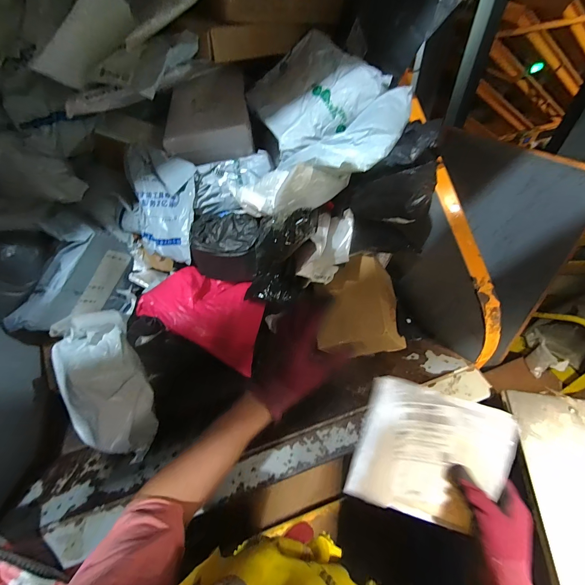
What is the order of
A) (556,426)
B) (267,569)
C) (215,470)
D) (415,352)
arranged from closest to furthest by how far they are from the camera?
(267,569), (215,470), (556,426), (415,352)

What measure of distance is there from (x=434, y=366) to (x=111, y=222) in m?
0.84

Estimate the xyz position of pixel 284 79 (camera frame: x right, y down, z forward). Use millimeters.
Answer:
(-18, -443, 619)

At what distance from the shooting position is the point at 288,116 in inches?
21.82

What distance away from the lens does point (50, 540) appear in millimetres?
480

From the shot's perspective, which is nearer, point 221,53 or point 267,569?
point 267,569

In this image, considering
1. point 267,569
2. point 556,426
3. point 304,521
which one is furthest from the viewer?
point 304,521

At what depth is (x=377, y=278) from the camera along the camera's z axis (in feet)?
2.22

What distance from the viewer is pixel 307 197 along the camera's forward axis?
0.48 m

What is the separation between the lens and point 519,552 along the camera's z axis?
32.3cm

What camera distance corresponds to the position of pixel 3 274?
60.3 centimetres

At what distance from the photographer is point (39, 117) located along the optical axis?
0.61 metres

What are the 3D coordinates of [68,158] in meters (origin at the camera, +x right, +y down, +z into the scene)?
(-0.531, -0.317, 0.694)

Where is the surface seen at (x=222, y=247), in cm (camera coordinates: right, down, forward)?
(-13.7, -8.8, 57.4)

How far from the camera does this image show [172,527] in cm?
30.7

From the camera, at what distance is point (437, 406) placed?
0.38 meters

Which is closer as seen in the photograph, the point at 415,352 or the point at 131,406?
the point at 131,406

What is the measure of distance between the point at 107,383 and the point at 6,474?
16.71 inches

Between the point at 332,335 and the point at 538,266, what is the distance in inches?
40.15

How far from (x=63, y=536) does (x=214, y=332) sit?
414 mm

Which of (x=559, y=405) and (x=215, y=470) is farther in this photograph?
(x=559, y=405)

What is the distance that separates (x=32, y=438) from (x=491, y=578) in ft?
3.15

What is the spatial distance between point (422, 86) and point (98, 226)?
1.64m
